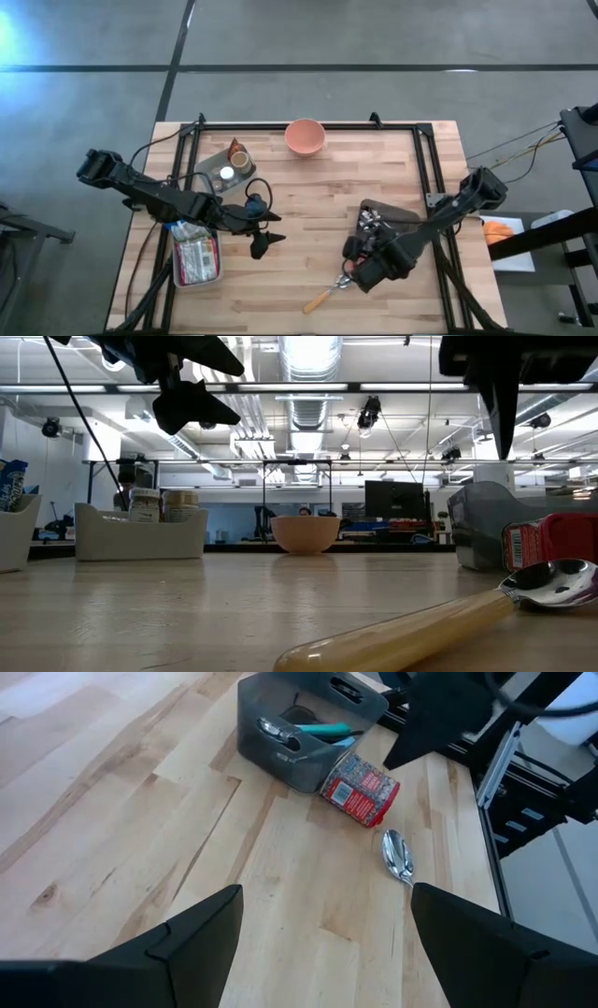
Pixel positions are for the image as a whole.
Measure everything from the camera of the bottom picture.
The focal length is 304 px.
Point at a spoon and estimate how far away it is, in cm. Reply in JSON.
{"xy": [398, 857], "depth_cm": 36.0}
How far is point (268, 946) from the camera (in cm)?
26.0
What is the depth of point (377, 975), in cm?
27.8
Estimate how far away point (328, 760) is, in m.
0.348
